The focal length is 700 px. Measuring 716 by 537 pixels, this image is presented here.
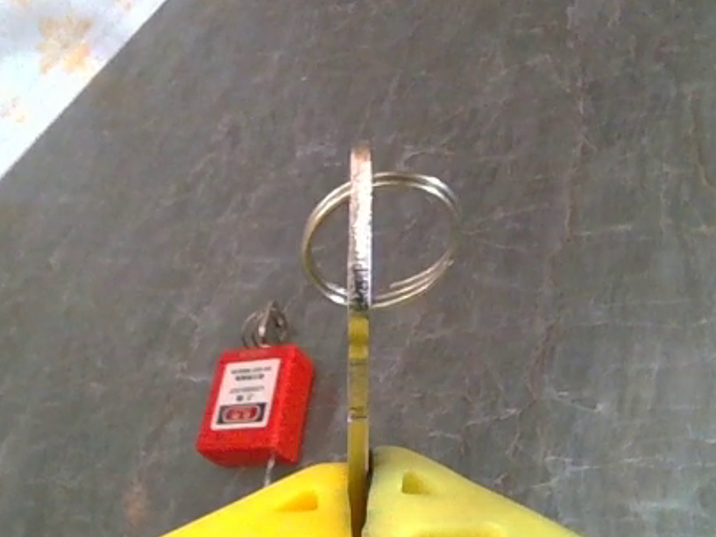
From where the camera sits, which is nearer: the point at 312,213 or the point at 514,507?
the point at 514,507

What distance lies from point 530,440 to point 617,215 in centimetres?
10.2

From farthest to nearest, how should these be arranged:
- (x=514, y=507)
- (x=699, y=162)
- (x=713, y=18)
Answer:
1. (x=713, y=18)
2. (x=699, y=162)
3. (x=514, y=507)

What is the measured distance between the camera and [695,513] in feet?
0.699

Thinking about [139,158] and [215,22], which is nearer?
[139,158]

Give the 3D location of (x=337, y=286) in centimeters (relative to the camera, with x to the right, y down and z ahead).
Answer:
(-1.0, 0.8, 33.0)

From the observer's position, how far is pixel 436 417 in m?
0.269

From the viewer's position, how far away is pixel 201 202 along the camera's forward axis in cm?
42.0

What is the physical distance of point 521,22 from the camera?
391 mm

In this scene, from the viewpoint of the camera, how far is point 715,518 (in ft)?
0.689

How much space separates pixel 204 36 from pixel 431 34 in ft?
0.729

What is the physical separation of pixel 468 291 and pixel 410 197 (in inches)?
2.71

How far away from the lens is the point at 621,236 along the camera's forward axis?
0.280 metres

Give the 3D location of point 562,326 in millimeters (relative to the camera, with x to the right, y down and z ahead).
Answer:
(79, 22, 269)

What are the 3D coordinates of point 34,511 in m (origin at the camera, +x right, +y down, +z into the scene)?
(-0.152, 0.114, 0.331)

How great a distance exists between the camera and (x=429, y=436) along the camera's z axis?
0.874ft

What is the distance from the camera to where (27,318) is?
429 millimetres

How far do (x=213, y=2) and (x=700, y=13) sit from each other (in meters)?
0.404

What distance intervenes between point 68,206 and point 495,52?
310mm

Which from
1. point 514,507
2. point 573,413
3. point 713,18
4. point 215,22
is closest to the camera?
point 514,507

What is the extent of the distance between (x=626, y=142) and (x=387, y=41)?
0.187m

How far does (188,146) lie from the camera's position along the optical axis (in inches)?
18.37
